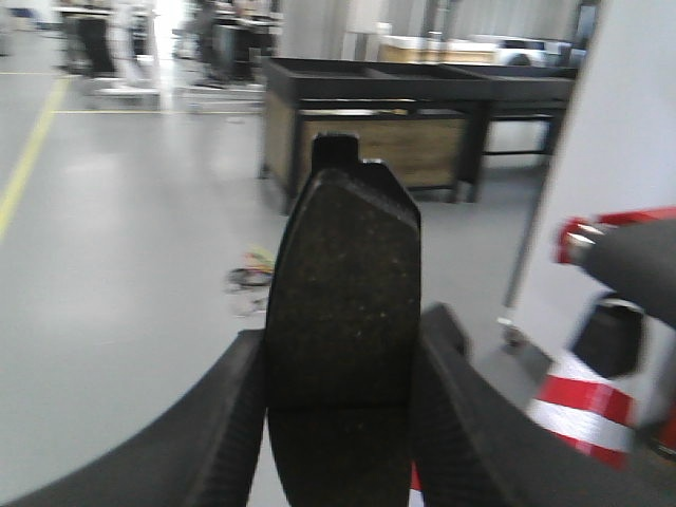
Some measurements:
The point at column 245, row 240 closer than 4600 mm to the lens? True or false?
true

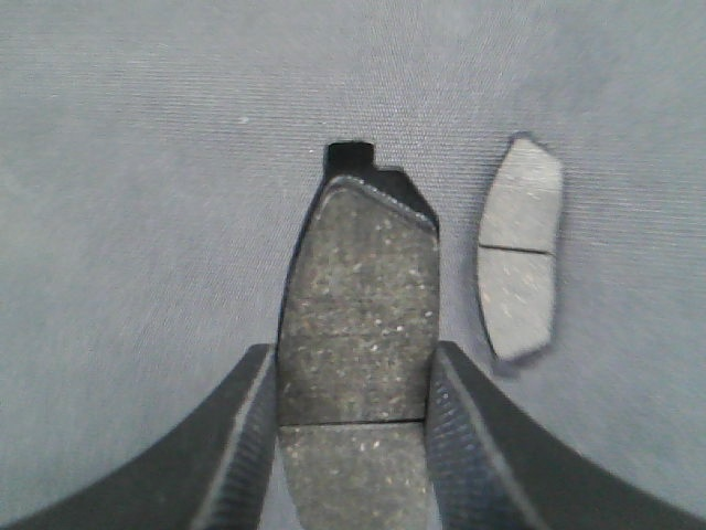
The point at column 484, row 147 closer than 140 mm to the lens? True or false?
false

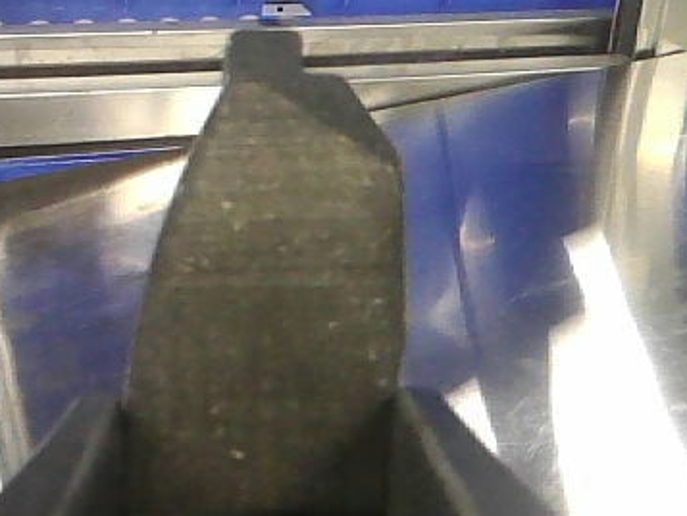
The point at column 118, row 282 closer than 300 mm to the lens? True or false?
false

